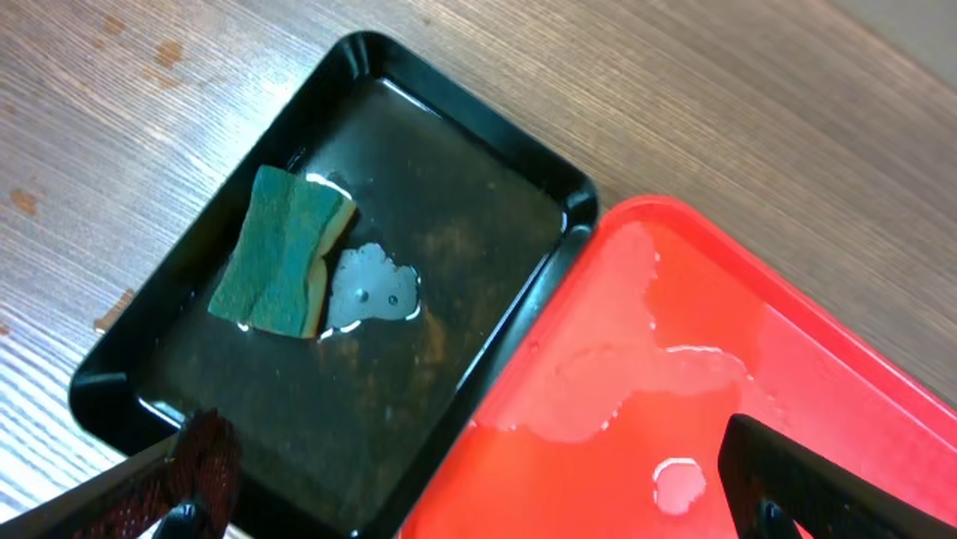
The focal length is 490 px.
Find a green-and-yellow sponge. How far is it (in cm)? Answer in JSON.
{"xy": [271, 292], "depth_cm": 27.6}
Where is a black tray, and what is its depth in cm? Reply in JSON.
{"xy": [347, 404], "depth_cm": 30.1}
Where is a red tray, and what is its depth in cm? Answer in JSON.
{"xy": [679, 339], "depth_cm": 33.3}
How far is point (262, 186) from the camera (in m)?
0.278
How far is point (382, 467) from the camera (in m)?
0.299
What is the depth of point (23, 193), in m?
0.291
